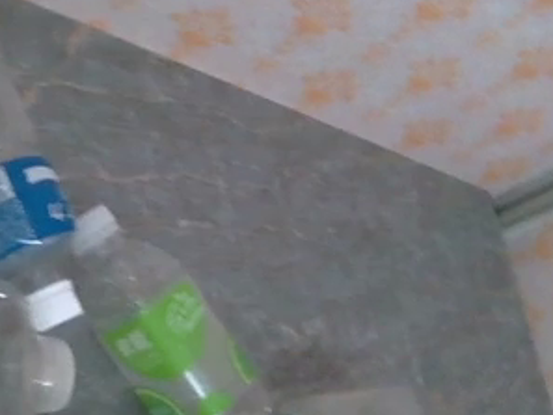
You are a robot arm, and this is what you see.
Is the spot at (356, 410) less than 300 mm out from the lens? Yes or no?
No
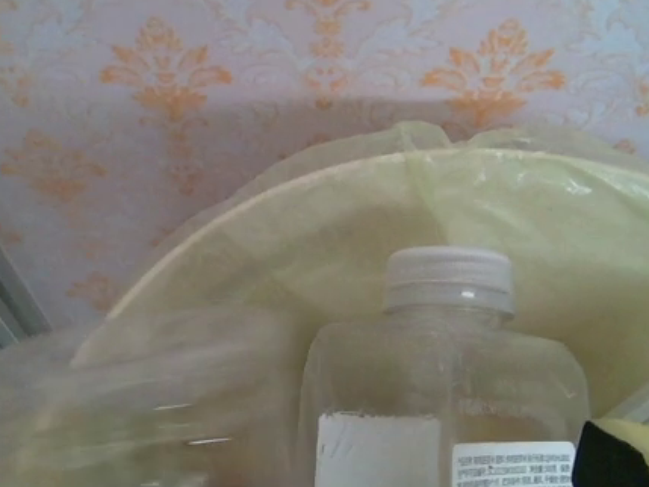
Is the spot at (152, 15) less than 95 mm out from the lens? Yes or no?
No
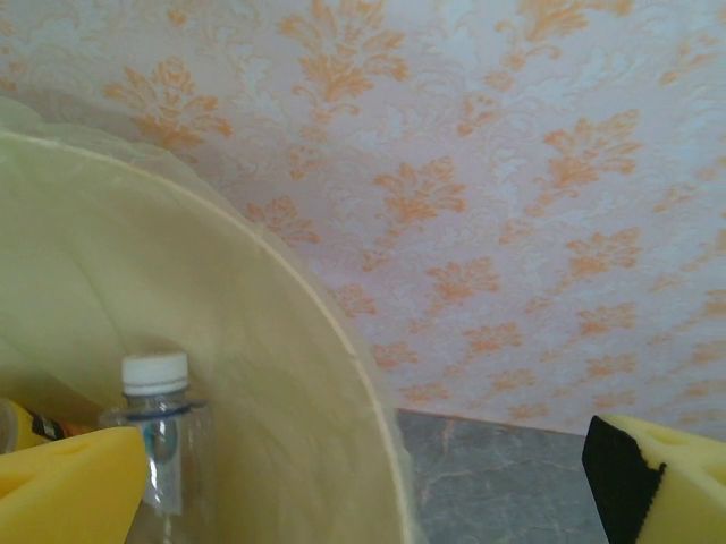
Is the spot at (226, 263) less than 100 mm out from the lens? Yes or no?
No
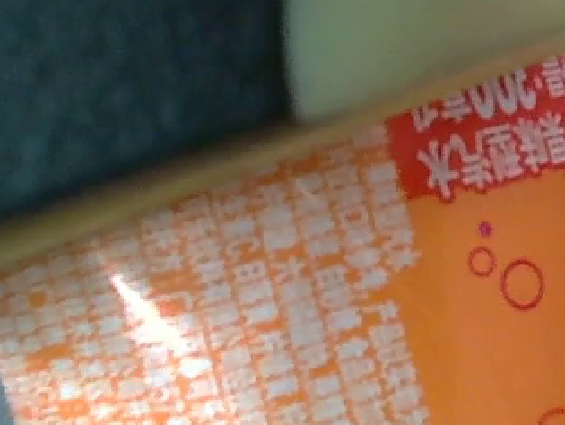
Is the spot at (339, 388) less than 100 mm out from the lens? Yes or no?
Yes
